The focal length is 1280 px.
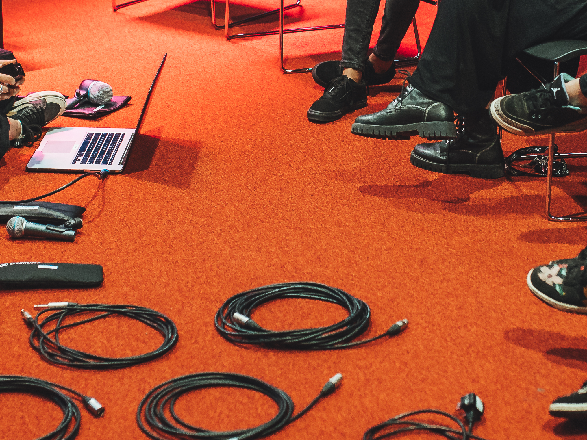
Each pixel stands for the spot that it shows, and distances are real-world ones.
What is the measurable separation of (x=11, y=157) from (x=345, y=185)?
104 centimetres

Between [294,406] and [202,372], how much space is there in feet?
0.78

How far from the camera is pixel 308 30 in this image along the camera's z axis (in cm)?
531

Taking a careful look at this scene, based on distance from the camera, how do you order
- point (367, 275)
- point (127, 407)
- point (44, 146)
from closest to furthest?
point (127, 407) < point (367, 275) < point (44, 146)

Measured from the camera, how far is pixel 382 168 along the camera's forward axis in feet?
12.8

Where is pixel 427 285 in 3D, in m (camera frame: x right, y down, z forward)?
(0.33, 0.16, 3.19)

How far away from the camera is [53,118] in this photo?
420cm

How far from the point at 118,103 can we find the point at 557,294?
6.40 feet

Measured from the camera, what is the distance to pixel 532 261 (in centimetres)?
330

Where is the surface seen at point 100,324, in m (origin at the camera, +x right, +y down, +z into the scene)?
(-0.44, 0.24, 3.05)

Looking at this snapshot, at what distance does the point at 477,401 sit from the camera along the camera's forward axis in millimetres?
2604

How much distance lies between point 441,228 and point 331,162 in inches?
22.4

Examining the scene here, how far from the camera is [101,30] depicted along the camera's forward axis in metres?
5.30

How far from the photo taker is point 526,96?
329cm

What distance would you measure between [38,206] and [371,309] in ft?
3.32

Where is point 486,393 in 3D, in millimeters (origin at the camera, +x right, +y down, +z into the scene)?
(410, 368, 2725)

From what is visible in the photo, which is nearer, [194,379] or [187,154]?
[194,379]

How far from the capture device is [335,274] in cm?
325

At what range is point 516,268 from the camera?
3257mm

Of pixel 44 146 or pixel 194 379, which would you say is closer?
pixel 194 379

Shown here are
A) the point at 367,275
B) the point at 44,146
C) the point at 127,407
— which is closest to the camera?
the point at 127,407

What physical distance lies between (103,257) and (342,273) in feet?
2.02

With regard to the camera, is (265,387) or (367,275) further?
(367,275)
